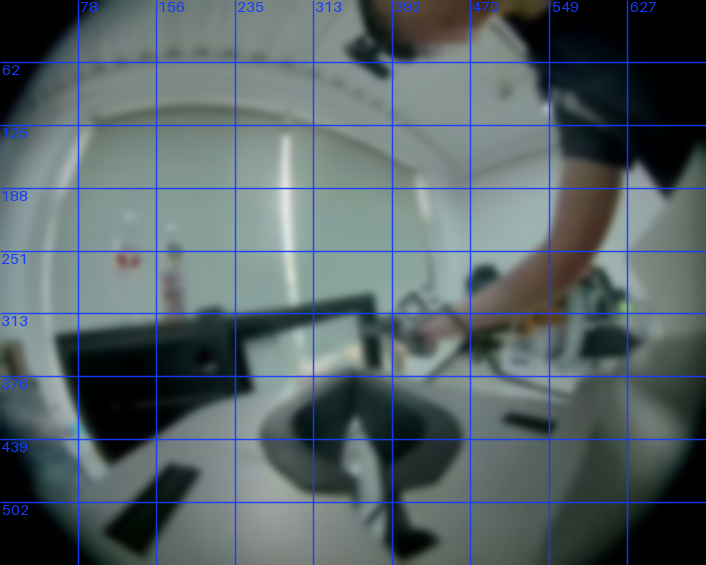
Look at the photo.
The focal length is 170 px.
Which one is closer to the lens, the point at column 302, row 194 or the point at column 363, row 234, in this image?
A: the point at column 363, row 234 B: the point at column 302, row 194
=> B
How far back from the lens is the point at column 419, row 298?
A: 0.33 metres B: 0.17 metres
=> A
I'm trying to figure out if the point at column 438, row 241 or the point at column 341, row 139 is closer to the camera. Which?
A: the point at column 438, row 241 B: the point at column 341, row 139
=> B
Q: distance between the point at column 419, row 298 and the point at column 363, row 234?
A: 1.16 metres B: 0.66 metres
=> A
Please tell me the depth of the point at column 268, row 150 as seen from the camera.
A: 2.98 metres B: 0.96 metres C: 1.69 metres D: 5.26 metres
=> B
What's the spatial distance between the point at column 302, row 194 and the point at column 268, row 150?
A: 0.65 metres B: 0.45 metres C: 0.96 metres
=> B
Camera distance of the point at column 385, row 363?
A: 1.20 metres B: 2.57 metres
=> A
